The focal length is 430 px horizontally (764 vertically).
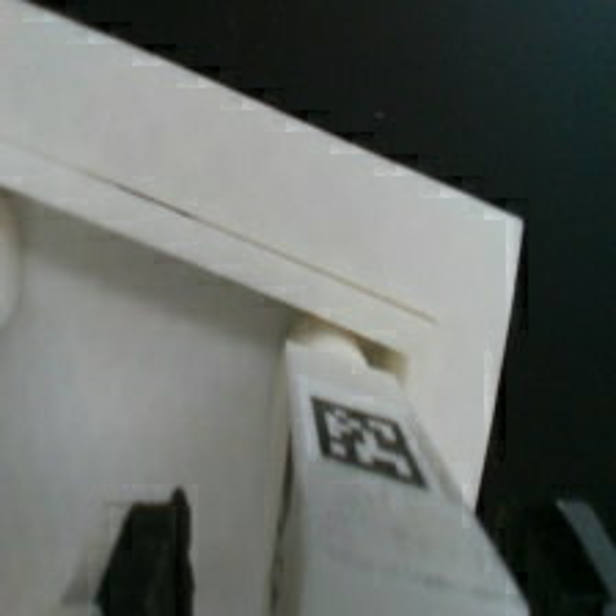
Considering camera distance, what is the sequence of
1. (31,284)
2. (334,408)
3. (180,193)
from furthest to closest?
(31,284) > (180,193) > (334,408)

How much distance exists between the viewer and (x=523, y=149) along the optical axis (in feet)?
0.488

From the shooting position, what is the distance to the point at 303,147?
11.5cm

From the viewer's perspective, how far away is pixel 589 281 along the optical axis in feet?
0.509

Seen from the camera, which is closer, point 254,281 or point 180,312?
point 254,281

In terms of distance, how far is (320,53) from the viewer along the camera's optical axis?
14.1cm

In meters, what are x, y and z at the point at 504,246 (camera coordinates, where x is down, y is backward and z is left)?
(-0.009, -0.122, -0.054)

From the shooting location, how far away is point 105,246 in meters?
0.140

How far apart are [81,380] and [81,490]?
0.022 m

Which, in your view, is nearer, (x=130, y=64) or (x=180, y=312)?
(x=130, y=64)

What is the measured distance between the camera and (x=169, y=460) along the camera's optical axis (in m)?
0.148

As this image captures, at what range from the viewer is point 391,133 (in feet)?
0.476

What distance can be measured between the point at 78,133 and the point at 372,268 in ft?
0.261

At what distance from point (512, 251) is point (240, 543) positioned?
4.07 inches

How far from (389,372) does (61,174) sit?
93 mm

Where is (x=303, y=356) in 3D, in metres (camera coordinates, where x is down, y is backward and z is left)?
(0.008, -0.117, 0.002)

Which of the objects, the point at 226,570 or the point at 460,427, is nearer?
the point at 460,427

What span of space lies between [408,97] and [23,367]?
5.34 inches

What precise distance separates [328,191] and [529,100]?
0.257ft

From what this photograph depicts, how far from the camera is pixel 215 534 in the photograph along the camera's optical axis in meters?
0.152

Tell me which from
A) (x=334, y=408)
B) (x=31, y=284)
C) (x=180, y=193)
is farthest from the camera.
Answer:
(x=31, y=284)

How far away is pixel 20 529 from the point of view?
0.482 feet

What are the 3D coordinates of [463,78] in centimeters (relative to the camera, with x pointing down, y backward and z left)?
(-4.2, -14.5, -5.0)
